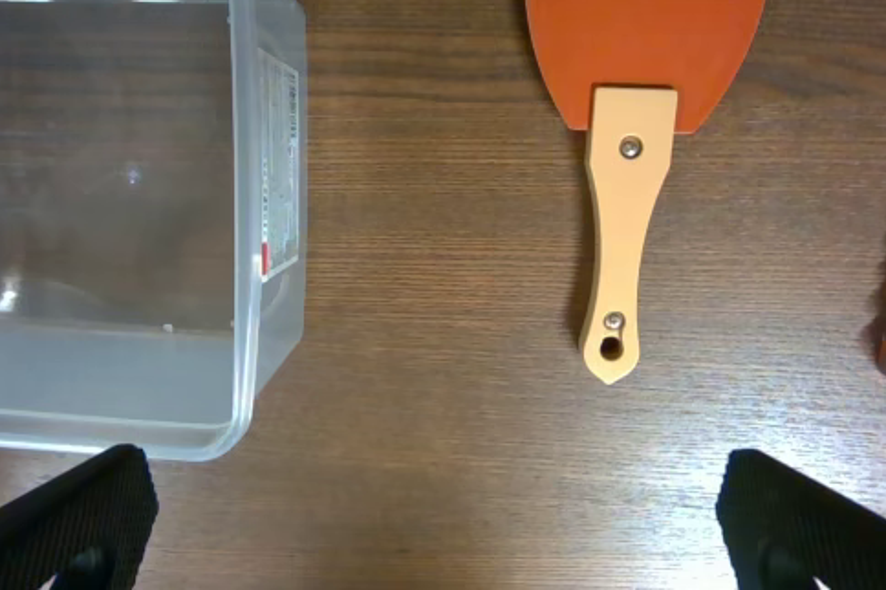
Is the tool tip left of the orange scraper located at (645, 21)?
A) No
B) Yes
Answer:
B
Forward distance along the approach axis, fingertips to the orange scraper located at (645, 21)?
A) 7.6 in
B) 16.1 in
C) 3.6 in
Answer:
A
